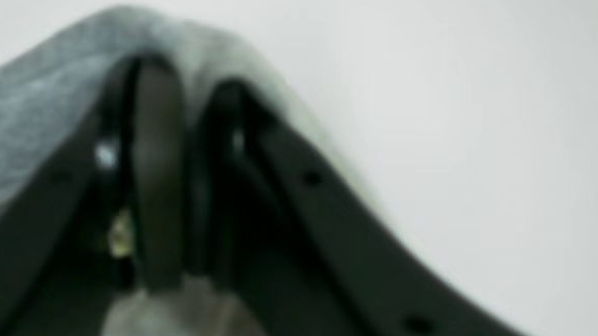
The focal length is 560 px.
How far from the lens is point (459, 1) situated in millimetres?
412

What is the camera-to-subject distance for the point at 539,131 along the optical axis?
365 millimetres

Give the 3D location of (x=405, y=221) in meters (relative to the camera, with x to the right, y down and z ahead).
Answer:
(0.054, 0.028, 0.323)

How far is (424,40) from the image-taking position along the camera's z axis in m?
0.390

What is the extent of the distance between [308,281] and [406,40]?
336 millimetres

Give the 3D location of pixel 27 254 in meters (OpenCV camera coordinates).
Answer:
(-0.033, 0.011, 0.065)

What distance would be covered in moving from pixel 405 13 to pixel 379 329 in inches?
14.41

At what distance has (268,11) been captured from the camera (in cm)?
38.6

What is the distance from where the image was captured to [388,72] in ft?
1.226

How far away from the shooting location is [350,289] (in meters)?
0.065

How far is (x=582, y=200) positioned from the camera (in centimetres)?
34.5

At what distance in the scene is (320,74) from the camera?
0.365 meters

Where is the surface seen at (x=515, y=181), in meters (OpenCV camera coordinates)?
(0.117, 0.006, 0.346)

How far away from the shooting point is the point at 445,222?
326 mm
